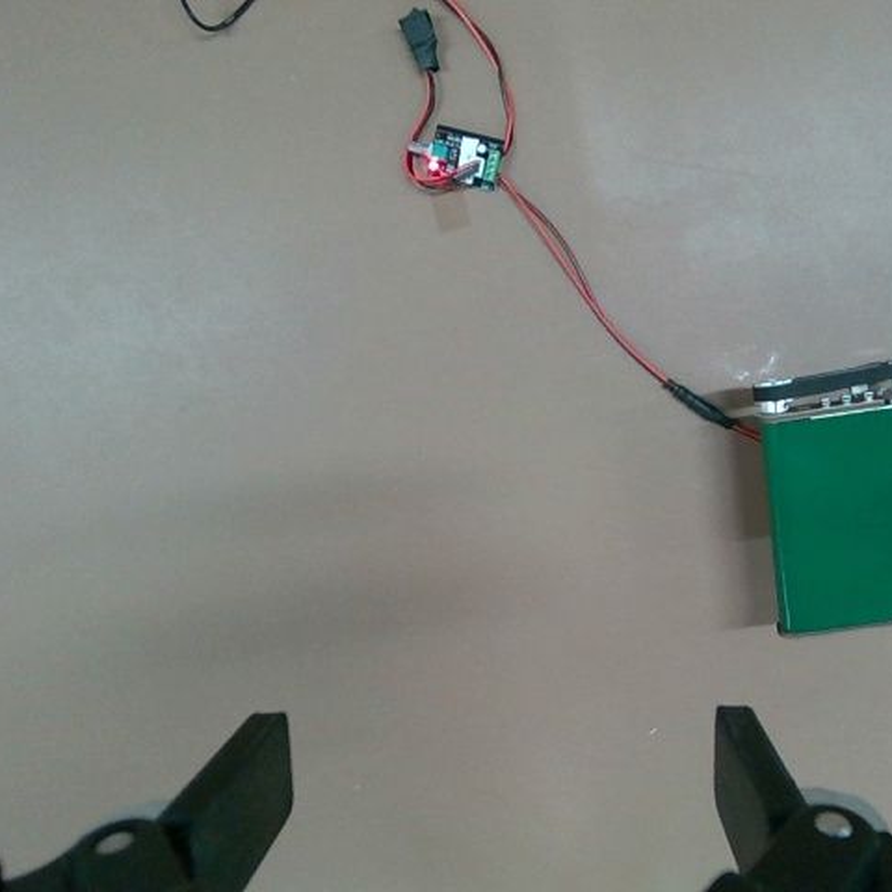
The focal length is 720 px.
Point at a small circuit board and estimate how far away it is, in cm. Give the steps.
Position in the image: (458, 149)
Opposite edges: (429, 148), (498, 166)
Span in pixels = √((498 − 429)² + (166 − 148)²) = 71 px
Physical span ≈ 5.0 cm
Distance = focal length × physical span / span in pixels = 720 × 5.0 / 71 = 50.7 cm
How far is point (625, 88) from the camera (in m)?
0.506
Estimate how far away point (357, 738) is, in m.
0.591
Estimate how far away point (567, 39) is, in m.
0.501
